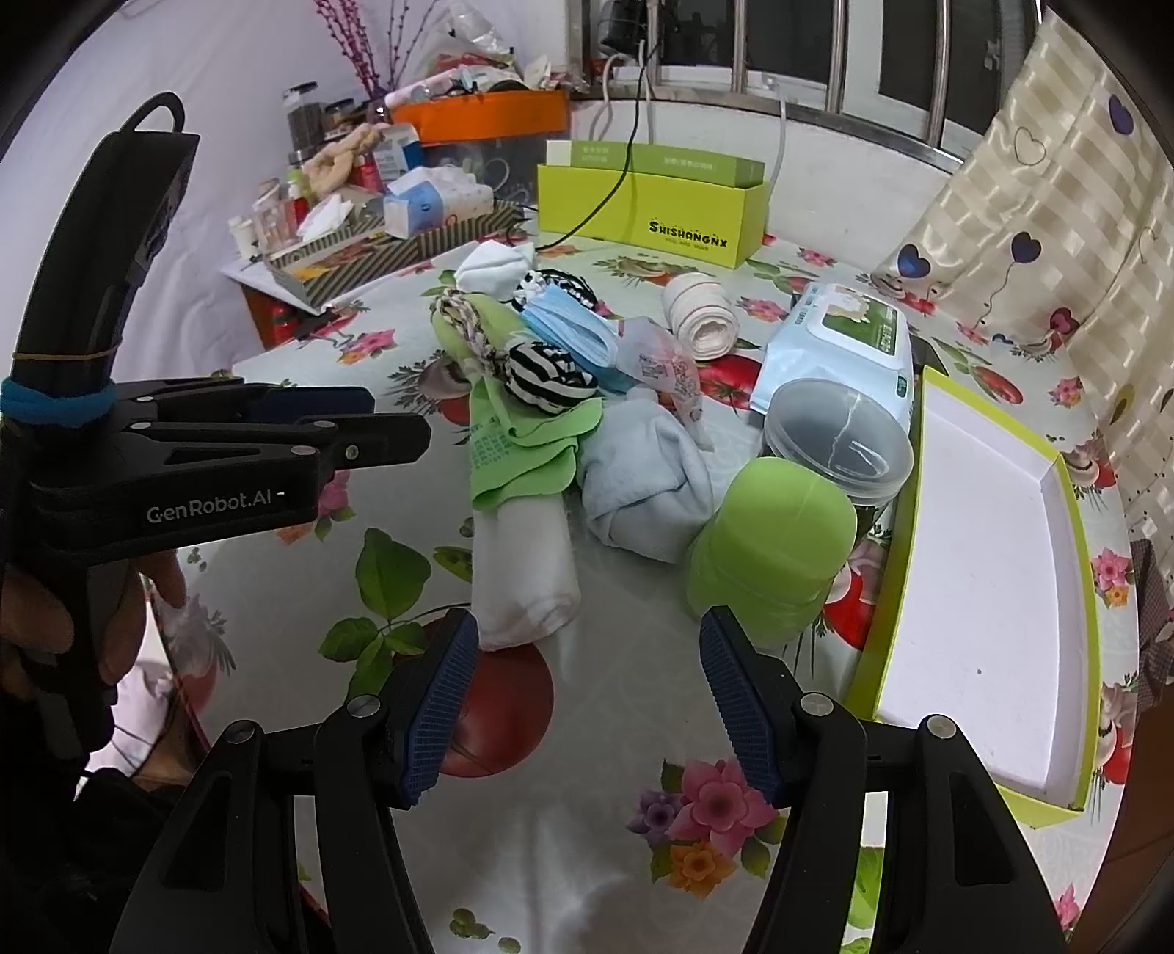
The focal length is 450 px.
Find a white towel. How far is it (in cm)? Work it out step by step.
Pixel: (523, 561)
Opposite edges: (508, 500), (532, 642)
Span in pixels = √((532 − 508)² + (642 − 500)²) = 144 px
Real span ≈ 5.7 cm
Depth = focal length × real span ÷ span in pixels = 450 × 5.7 ÷ 144 = 17.8 cm
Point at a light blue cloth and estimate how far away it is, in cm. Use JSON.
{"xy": [552, 312], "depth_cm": 25.6}
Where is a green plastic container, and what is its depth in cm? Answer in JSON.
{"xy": [780, 538], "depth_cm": 13.2}
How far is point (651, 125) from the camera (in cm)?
51.3
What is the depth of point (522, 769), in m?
0.140
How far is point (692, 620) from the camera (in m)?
0.179
